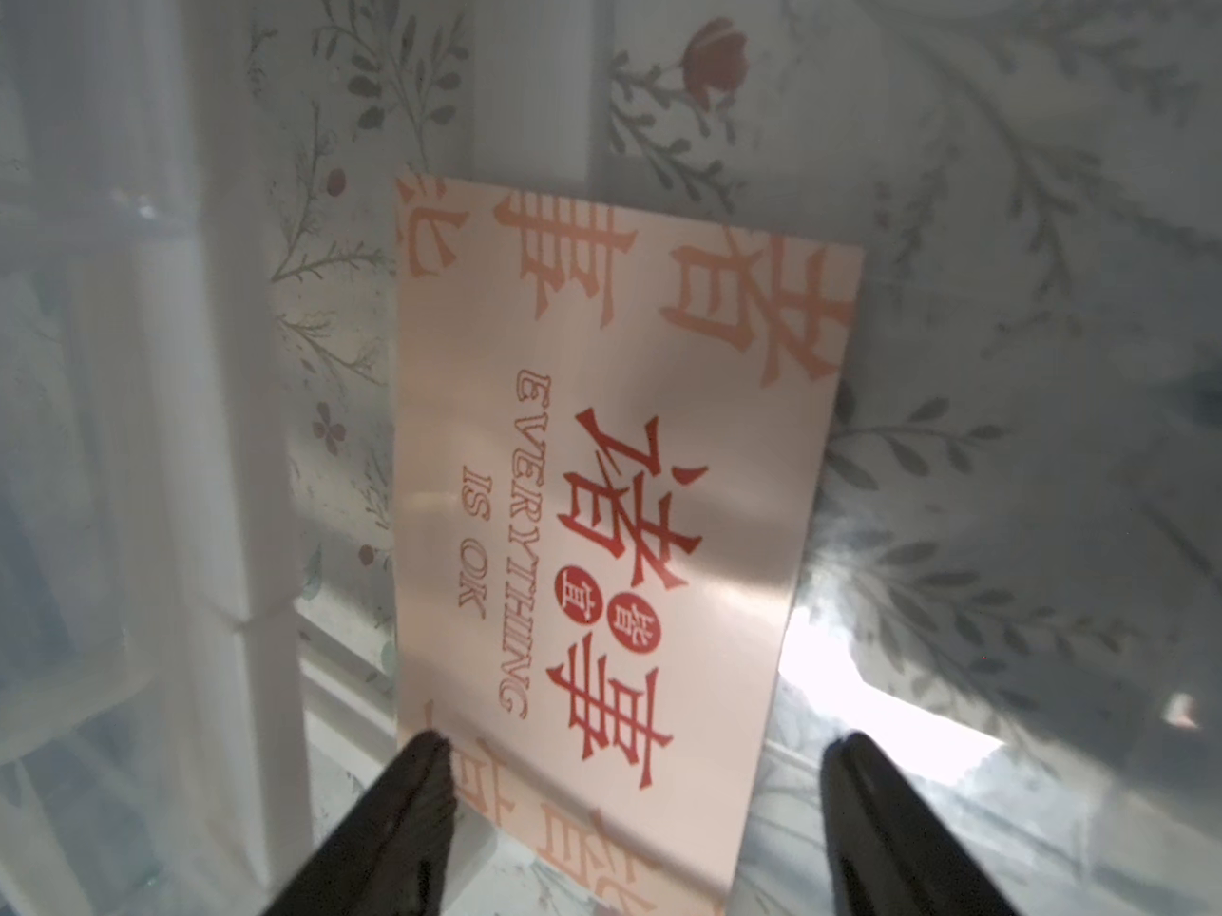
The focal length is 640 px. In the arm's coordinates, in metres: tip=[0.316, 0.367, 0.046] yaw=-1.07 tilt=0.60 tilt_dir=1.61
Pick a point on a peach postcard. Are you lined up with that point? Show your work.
Peach postcard: pixel (613, 516)
Spot straight below the gripper: (739, 658)
Error right in the image: about -0.027 m
Error up in the image: about 0.023 m
Image right, in the arm's axes = (cos(yaw), sin(yaw)) = (cos(-1.07), sin(-1.07)) = (0.480, -0.877)
Image up, in the arm's axes = (-sin(yaw), cos(yaw)) = (0.877, 0.480)
Move = error right * image right + error up * image up = -0.027 * (0.480, -0.877) + 0.023 * (0.877, 0.480) = (0.007, 0.035) m
New position = tip + move = (0.316, 0.367) + (0.007, 0.035) = (0.323, 0.402) m
Length of the move = sqrt(0.007^2 + 0.035^2) = 0.036 m
Lined up (within 0.02 m)? 0.036 >= 0.02, so no
